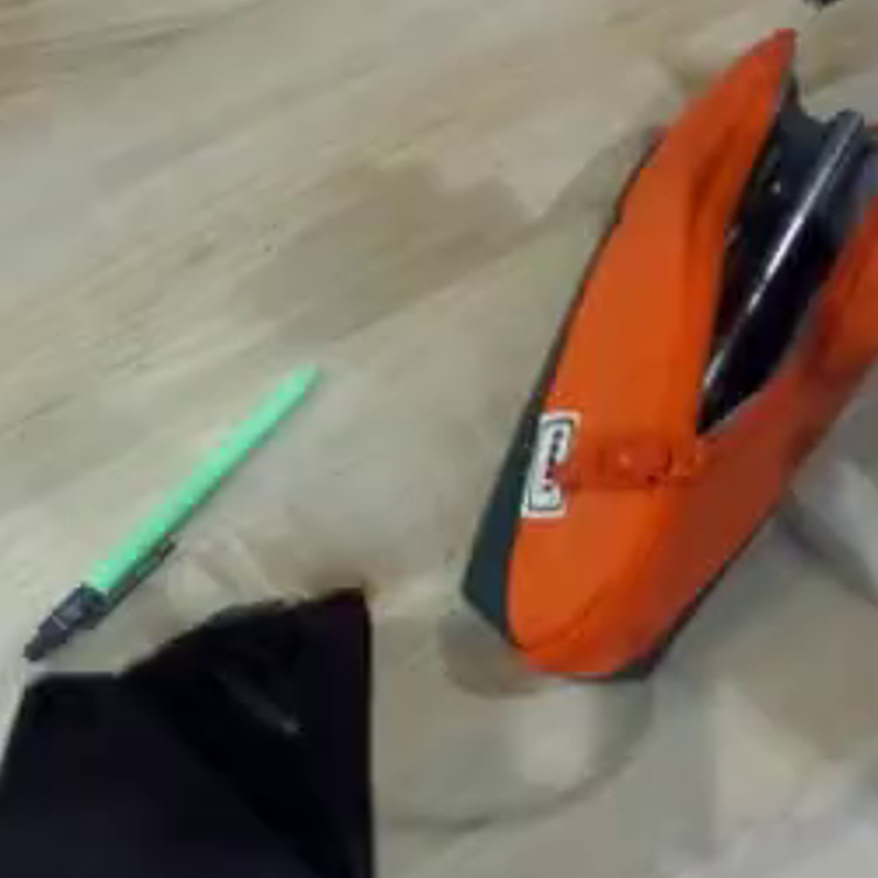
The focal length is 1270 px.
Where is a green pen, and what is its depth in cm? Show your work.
Location: (145, 550)
Edge pixels: (30, 660), (318, 379)
Size in pixels = √((318 − 30)² + (660 − 379)²) = 402 px
Physical size ≈ 14.5 cm
Distance = focal length × physical size ÷ size in pixels = 1270 × 14.5 ÷ 402 = 45.8 cm
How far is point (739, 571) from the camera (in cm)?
48.1
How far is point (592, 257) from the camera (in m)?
0.48
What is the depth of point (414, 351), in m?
0.48
